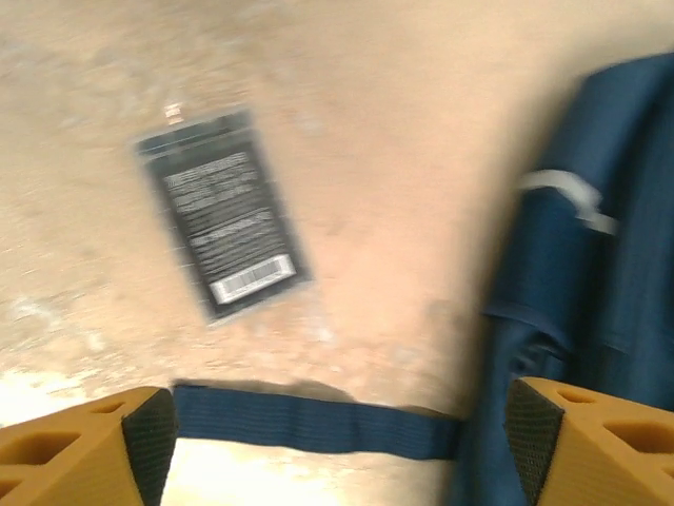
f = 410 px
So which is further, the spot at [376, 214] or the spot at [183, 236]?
spot at [376, 214]
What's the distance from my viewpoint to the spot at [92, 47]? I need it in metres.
0.170
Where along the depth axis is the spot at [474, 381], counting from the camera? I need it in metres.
0.243
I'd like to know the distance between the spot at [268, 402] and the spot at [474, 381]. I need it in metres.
0.125
